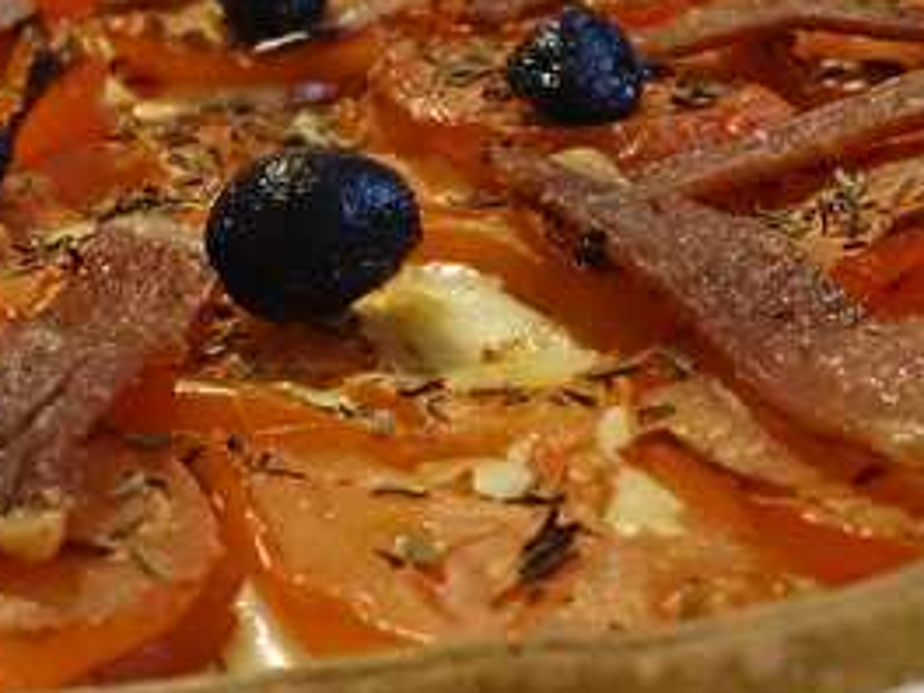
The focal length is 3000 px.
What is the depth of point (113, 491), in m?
0.281
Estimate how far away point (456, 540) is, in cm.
27.8
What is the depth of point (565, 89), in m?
0.361
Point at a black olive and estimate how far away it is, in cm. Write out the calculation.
Position in the image: (309, 232)
Edges: (211, 260), (414, 204)
Size in pixels = sqrt((414 - 211)^2 + (260 - 204)^2) = 211 px
Actual size: about 2.2 cm
Depth = focal length * actual size / size in pixels = 3000 * 2.2 / 211 = 31.3 cm
